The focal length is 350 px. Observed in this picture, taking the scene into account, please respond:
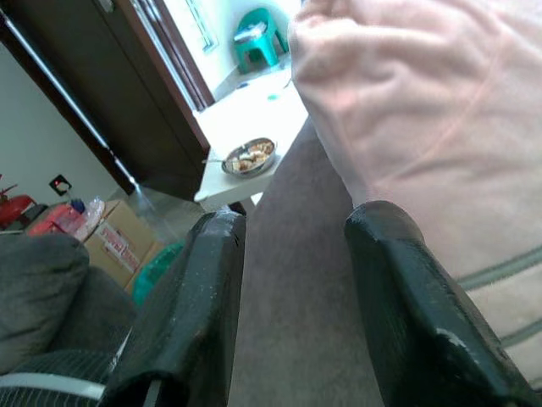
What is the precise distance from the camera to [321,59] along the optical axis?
0.617 feet

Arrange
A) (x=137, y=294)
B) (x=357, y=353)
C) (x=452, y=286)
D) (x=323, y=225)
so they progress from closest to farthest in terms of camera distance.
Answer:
(x=452, y=286) → (x=357, y=353) → (x=323, y=225) → (x=137, y=294)

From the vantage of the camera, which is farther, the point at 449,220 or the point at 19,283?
the point at 19,283

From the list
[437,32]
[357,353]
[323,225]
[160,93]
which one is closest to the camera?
[437,32]

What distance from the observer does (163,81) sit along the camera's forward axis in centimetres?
104.2

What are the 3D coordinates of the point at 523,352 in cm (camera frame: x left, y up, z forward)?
(-15.6, -9.4, 21.5)

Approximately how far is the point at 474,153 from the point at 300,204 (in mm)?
238

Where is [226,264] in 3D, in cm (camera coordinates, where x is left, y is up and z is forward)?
(1.0, -1.2, 6.9)

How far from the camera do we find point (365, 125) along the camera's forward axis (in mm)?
188

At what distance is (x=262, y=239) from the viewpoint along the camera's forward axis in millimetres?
374

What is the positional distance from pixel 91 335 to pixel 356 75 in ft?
2.218

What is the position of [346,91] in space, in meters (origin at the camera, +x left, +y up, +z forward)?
(-0.039, 0.062, 0.188)

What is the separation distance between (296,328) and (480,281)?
5.69 inches

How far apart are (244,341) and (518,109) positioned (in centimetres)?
24.8

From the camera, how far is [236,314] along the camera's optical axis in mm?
81

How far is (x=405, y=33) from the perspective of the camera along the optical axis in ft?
0.570

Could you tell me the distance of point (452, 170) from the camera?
0.592 ft

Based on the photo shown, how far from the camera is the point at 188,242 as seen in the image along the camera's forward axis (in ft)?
0.258

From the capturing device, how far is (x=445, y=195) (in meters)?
0.184

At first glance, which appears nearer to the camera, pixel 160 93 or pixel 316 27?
pixel 316 27

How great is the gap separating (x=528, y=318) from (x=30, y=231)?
41.57 inches

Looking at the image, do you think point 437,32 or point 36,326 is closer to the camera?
point 437,32

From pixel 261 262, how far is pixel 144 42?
899 millimetres
